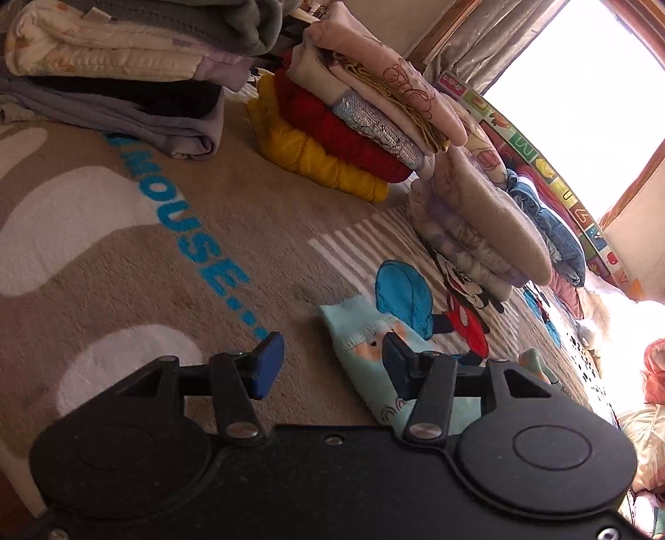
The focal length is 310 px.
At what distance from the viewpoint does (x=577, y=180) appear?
1.33m

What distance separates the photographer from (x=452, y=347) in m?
0.30

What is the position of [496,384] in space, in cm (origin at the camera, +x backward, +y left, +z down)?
(-7.4, -4.5, 3.3)

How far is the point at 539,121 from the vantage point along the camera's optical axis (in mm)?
1340

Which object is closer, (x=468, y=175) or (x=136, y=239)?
(x=136, y=239)

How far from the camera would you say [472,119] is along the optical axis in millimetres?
1291

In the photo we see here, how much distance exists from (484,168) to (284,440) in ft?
4.64

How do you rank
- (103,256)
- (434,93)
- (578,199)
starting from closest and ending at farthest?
1. (103,256)
2. (434,93)
3. (578,199)

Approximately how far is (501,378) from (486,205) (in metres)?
0.36

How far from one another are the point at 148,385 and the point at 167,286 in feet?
0.32

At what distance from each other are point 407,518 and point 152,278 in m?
0.17

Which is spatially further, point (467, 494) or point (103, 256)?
point (103, 256)

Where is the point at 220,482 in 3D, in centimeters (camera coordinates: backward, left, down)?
(-4.4, 2.1, 3.9)

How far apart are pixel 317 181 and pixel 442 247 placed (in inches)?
8.71

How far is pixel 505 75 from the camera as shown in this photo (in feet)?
4.27

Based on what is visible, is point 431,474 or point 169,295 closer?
point 431,474

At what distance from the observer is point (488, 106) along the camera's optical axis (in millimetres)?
1390

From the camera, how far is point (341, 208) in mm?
361

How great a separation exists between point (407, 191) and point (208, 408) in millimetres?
549

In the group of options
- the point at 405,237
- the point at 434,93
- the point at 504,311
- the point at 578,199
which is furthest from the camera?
the point at 578,199

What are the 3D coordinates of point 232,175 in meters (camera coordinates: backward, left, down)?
(-0.272, 0.096, -0.087)

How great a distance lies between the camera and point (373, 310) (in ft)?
0.77

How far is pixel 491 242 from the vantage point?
1.366 feet
